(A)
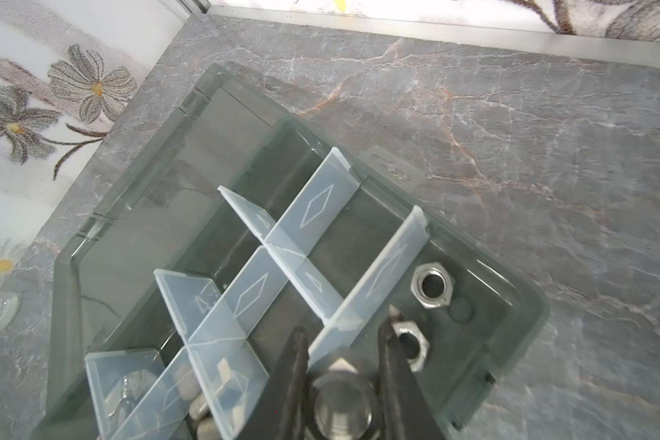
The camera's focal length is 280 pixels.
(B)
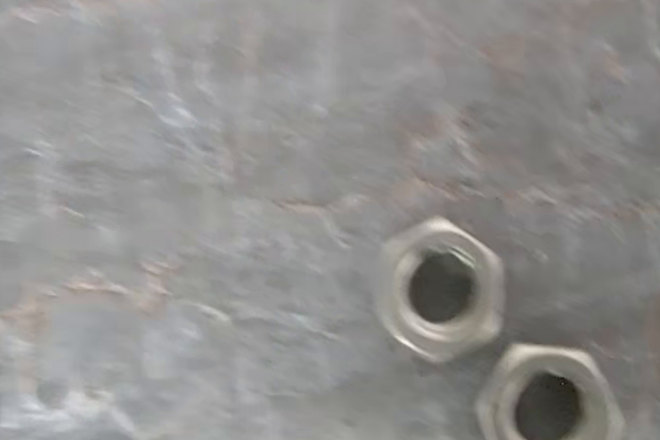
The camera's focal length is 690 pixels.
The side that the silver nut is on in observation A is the right.
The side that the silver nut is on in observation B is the right.
